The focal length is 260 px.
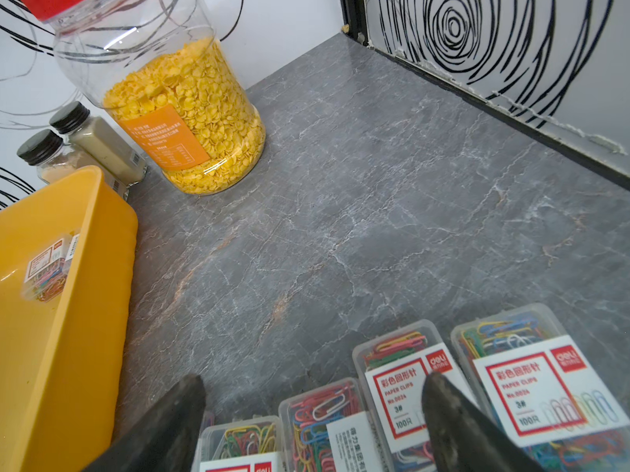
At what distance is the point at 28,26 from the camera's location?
0.334 meters

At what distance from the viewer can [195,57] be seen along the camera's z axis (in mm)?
232

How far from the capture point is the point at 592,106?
0.233m

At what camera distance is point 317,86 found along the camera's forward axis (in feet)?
1.232

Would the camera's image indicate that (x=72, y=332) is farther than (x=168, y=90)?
No

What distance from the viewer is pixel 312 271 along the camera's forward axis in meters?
0.224

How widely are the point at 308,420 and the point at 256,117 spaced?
0.951 feet

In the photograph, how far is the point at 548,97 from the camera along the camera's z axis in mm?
261

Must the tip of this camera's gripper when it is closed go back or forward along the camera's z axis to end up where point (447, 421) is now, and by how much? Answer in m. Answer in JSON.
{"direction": "back", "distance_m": 0.017}

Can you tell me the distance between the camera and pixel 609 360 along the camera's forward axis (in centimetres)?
14.3

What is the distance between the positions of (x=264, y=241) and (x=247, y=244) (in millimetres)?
19

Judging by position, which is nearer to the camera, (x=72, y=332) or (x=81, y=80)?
(x=72, y=332)

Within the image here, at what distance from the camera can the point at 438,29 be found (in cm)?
33.9

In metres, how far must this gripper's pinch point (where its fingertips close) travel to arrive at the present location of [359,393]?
0.068

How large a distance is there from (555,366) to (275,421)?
0.150 meters

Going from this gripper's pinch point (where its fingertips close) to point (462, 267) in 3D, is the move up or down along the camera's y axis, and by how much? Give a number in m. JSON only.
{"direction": "up", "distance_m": 0.029}

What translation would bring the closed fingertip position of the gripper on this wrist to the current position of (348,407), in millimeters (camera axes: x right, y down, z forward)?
(19, 39, 52)

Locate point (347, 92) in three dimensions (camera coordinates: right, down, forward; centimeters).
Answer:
(4.1, -17.5, 34.5)

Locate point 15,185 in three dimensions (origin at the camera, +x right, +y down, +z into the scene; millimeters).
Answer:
(-499, -78, 434)

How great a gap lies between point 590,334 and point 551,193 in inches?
3.81

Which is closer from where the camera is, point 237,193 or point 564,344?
point 564,344

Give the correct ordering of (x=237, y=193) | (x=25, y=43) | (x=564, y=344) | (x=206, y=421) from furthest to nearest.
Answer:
(x=25, y=43)
(x=237, y=193)
(x=206, y=421)
(x=564, y=344)

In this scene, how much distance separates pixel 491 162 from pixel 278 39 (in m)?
0.397

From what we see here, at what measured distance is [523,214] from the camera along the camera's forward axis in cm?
19.6

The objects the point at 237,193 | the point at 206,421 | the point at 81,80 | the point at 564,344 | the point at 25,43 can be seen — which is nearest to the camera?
the point at 564,344

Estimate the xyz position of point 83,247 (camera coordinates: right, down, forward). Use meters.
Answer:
(-0.195, 0.009, 0.220)

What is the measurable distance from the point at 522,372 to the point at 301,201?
8.09 inches
